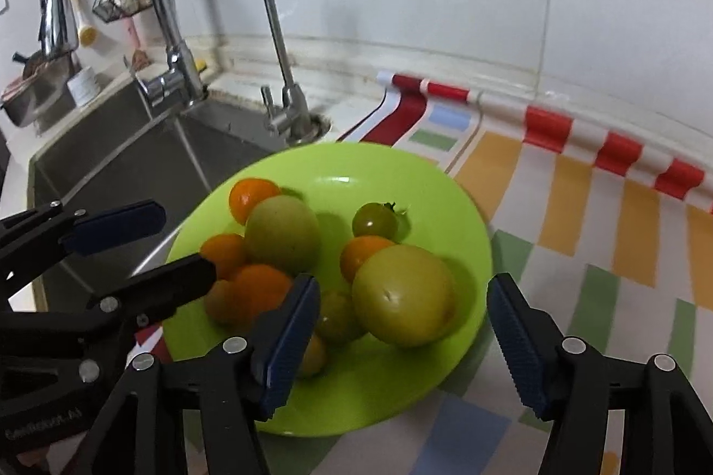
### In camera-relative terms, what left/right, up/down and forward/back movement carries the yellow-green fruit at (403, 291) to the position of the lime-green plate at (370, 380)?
16 mm left; 49 mm down; 4 mm forward

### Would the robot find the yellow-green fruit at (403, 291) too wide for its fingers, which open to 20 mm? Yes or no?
yes

